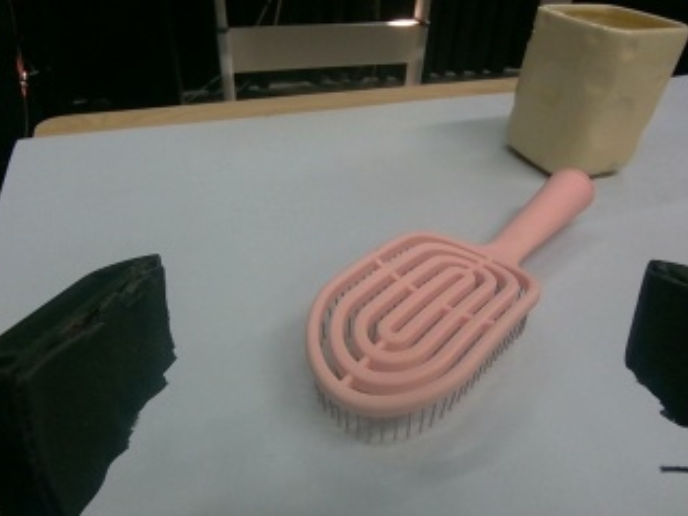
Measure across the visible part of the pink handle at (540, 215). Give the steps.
Real size ≈ 2.3 cm
Opposite edges: (526, 202), (555, 230)
Apparent size = √((555 - 526)² + (230 - 202)²) = 40 px
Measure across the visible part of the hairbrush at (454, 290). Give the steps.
Real size ≈ 7.0 cm
Opposite edges: (400, 236), (506, 343)
Apparent size = √((506 - 400)² + (343 - 236)²) = 151 px
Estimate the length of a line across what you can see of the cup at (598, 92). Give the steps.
Real size ≈ 10.0 cm
Opposite edges: (520, 70), (654, 109)
Apparent size = √((654 - 520)² + (109 - 70)²) = 140 px
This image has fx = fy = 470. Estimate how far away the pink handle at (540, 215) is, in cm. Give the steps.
Distance from the camera = focal length · real size / apparent size = 470 · 2.3 / 40 = 27.0 cm
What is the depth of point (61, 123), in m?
0.434
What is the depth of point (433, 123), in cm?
43.6
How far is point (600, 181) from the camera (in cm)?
36.7
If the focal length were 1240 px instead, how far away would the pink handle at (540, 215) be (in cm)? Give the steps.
Distance from the camera = focal length · real size / apparent size = 1240 · 2.3 / 40 = 71.3 cm
